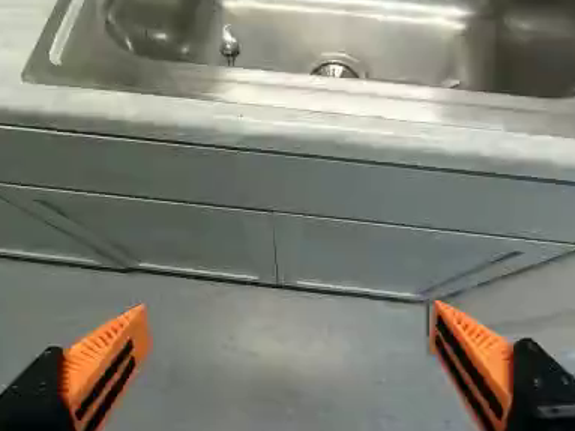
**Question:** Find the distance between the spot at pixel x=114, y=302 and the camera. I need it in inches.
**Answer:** The depth is 42.0 inches.

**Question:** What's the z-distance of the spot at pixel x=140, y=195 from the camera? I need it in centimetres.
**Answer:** 50.3 centimetres from the camera.

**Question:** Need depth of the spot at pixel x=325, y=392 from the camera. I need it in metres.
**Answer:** Estimated at 0.995 metres.

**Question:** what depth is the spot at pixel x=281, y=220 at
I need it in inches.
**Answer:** I'd say 20.8 inches.

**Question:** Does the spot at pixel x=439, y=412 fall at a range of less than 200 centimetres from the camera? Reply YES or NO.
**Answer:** YES

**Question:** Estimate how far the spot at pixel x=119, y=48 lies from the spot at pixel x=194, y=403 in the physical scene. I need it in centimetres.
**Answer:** The distance is about 92.5 centimetres.

